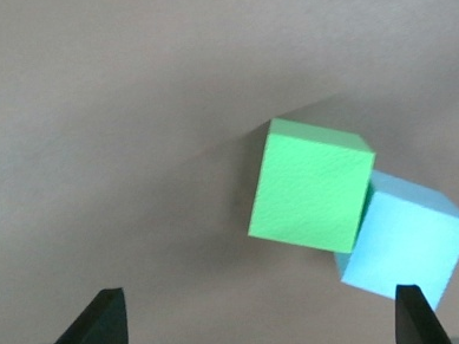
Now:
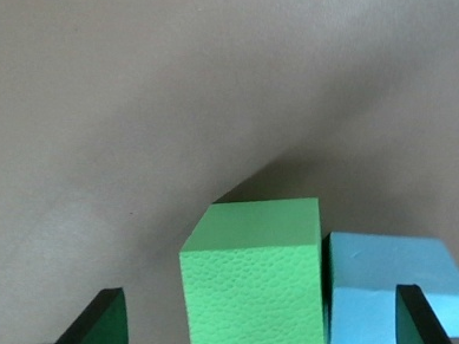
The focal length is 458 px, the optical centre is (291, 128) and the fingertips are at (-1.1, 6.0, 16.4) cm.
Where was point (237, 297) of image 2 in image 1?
[303, 179]
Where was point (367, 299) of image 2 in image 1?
[396, 206]
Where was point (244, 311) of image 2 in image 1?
[305, 192]
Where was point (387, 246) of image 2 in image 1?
[405, 183]
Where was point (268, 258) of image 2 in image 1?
[336, 154]
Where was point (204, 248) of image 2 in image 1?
[289, 136]
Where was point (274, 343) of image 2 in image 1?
[319, 222]
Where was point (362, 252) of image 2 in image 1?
[389, 181]
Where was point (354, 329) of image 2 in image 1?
[380, 226]
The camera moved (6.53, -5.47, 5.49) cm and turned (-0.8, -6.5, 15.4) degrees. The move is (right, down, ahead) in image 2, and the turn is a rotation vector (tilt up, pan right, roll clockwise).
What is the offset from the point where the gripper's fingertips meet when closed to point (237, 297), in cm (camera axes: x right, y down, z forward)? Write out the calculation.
Match in image 1: (303, 179)
Lens distortion: small
With the camera's turn undone = (303, 179) rotated by (0.8, 6.5, -15.4) degrees = (367, 161)
Disparity in y = 161 - 297 = -136 px
Pixels from centre = 161 - 128 = 33 px
Depth = (focal length × move down - pixels from centre × move ahead) / disparity = (458 × (-5.47) - 33 × 5.49) / (-136) = (-2505.26 - 181.17) / (-136) = -2686.43 / (-136) = 19.8 cm
Right of the camera = (x - centre x) × depth / focal length = (237 - 291) × 19.8 / 458 = -2.3 cm
Down from the camera = (y - centre y) × depth / focal length = (297 - 128) × 19.8 / 458 = 7.3 cm
From the fingertips = (right, down, depth) - fingertips = (-2.3, 7.3, 19.8) - (-1.1, 6.0, 16.4) = (-1.2, 1.3, 3.4) cm
Between the fingers? no
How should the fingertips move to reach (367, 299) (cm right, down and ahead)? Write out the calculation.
Match in image 1: (396, 206)
Lens distortion: small
With the camera's turn undone = (396, 206) rotated by (0.8, 6.5, -15.4) degrees = (468, 163)
Disparity in y = 163 - 299 = -136 px
Pixels from centre = 163 - 128 = 35 px
Depth = (focal length × move down - pixels from centre × move ahead) / disparity = (458 × (-5.47) - 35 × 5.49) / (-136) = (-2505.26 - 192.15) / (-136) = -2697.41 / (-136) = 19.8 cm
Right of the camera = (x - centre x) × depth / focal length = (367 - 291) × 19.8 / 458 = 3.3 cm
Down from the camera = (y - centre y) × depth / focal length = (299 - 128) × 19.8 / 458 = 7.4 cm
From the fingertips = (right, down, depth) - fingertips = (3.3, 7.4, 19.8) - (-1.1, 6.0, 16.4) = (4.4, 1.4, 3.4) cm
Between the fingers? no
